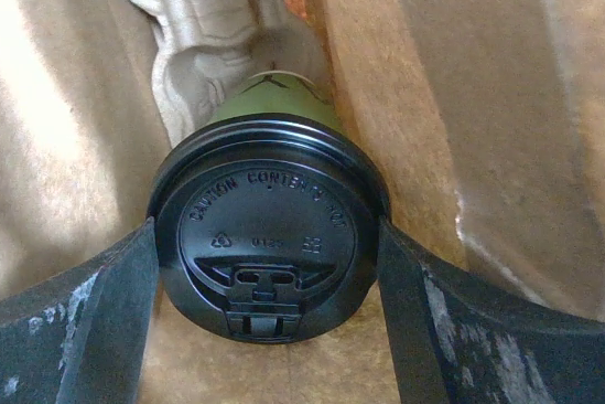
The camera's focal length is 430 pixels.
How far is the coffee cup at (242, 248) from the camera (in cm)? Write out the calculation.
True size ≈ 7.8 cm
Edges: (177, 307), (356, 147)
Apparent size = √((356 − 177)² + (307 − 147)²) = 240 px
Distance = focal length × true size / apparent size = 430 × 7.8 / 240 = 14.0 cm
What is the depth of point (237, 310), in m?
0.142
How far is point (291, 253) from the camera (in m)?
0.137
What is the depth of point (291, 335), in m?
0.147
